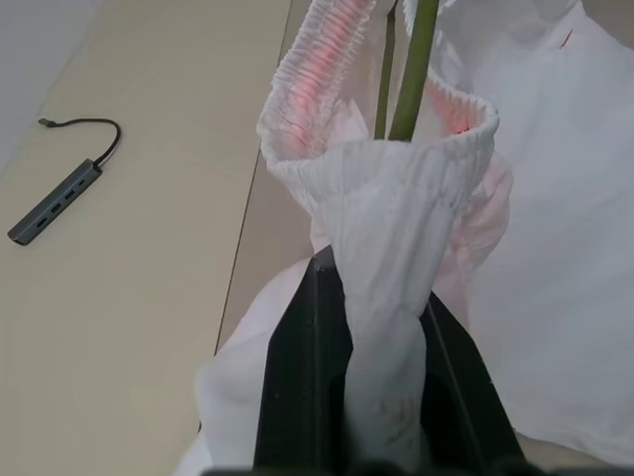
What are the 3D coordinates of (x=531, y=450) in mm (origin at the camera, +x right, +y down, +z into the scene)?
(103, 102, 198)

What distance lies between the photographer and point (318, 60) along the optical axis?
12.7 centimetres

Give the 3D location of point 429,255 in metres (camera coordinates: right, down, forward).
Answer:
(0.017, 0.003, 0.063)

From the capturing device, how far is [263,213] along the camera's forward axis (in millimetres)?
343

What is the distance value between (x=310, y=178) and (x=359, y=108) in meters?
0.070

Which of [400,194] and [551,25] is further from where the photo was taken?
[551,25]

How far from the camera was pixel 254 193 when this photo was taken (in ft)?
1.176

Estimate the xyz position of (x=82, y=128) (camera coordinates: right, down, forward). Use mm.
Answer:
(-305, -142, 533)

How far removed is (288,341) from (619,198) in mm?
261

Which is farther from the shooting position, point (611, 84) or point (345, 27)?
point (611, 84)

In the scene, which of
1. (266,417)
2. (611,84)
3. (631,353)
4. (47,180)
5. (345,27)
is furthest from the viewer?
(47,180)

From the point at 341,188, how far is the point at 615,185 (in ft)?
0.836

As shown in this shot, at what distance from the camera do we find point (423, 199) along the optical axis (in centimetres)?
6.1

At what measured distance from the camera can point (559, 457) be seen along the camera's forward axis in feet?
0.637

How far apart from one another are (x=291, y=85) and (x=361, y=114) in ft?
0.077

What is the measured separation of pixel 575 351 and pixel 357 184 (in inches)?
8.11

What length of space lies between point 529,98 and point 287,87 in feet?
0.781

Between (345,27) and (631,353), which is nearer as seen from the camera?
(345,27)

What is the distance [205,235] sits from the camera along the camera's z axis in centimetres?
35.4

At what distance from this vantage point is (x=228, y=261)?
32.9 centimetres

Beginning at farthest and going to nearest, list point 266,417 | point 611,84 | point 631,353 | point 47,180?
1. point 47,180
2. point 611,84
3. point 631,353
4. point 266,417

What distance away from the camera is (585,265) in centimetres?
23.2

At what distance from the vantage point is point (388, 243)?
6.1 centimetres
